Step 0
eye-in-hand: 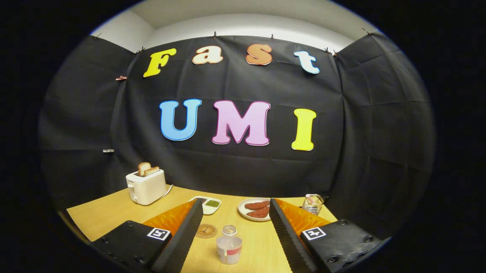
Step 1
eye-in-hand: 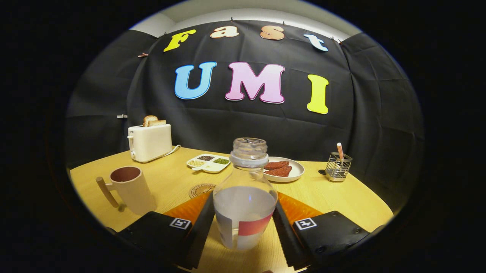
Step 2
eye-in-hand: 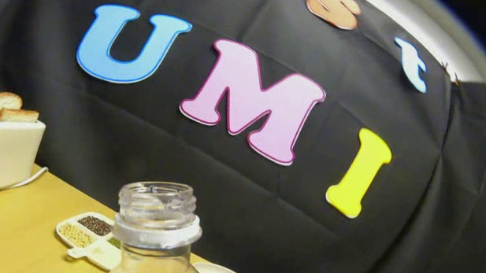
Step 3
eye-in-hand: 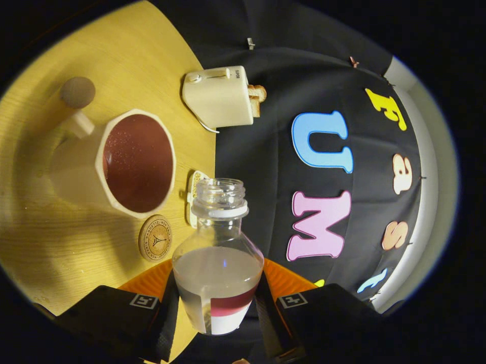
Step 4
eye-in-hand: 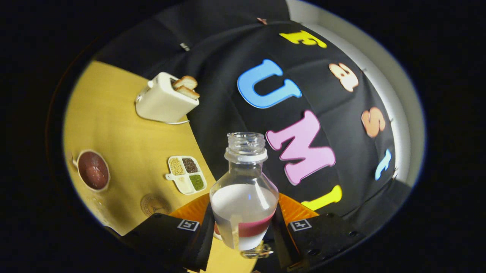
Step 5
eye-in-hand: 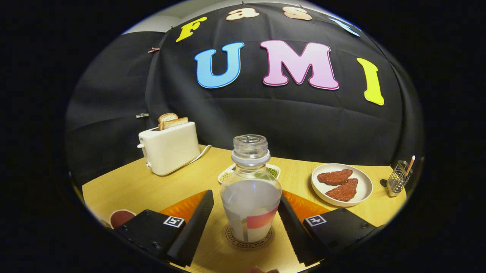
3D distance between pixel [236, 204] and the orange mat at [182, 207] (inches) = 2
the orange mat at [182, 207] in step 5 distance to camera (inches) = 4
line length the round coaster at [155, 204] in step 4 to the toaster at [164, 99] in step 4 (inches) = 14
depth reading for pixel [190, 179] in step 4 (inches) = 15
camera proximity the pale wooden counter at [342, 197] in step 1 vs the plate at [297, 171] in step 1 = pale wooden counter
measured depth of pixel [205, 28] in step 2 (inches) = 27
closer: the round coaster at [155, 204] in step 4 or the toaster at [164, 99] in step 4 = round coaster
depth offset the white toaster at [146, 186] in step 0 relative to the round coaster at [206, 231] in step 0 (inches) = 5
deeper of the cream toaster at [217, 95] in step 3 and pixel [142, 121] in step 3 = cream toaster at [217, 95] in step 3
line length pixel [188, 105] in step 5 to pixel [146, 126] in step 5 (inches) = 20
